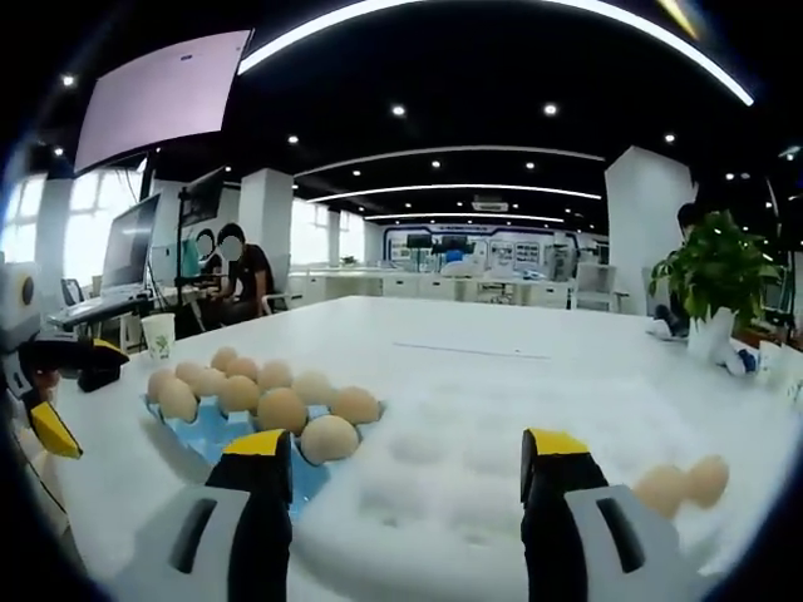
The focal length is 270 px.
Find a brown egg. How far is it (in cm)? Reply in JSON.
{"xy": [355, 404], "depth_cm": 19.5}
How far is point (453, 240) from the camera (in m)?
5.282
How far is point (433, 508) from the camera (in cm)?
11.1
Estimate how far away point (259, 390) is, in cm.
19.5
